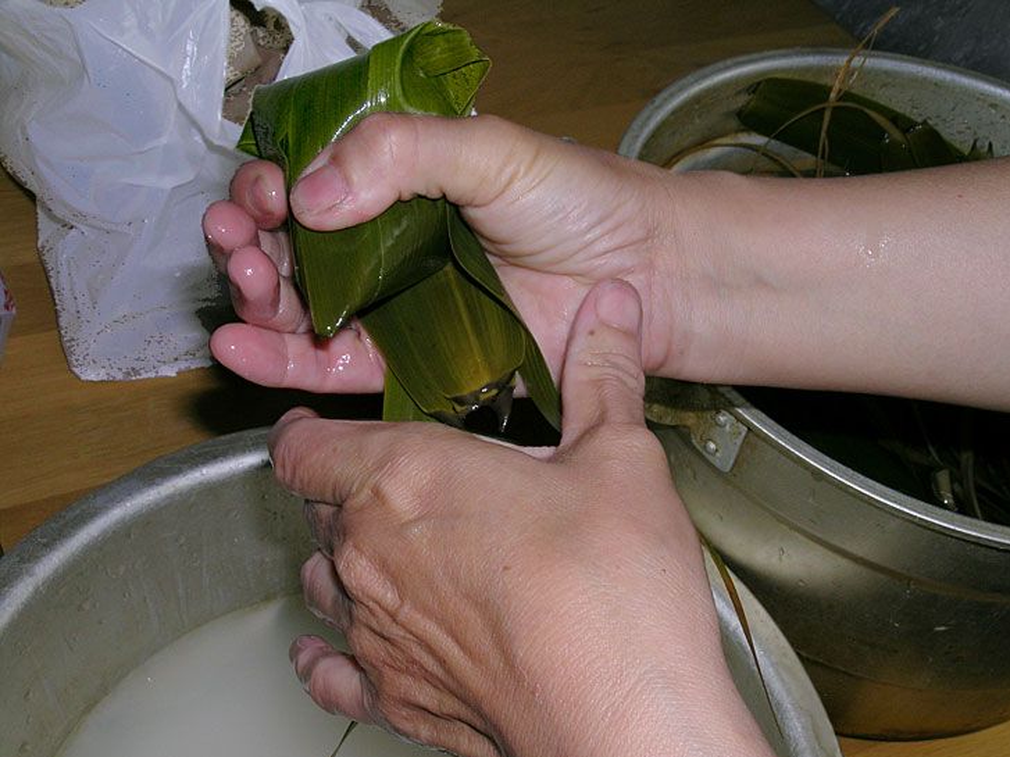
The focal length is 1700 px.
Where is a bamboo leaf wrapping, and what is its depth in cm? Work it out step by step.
Position in the image: (409, 240)
Edge pixels: (342, 63), (467, 413)
Apparent size = √((467 - 342)² + (413 - 63)²) = 372 px
True size ≈ 11.5 cm
Distance from the camera = focal length · true size / apparent size = 1700 · 11.5 / 372 = 52.6 cm
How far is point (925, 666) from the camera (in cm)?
56.3
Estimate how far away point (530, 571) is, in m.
0.43
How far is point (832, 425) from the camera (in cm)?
64.6
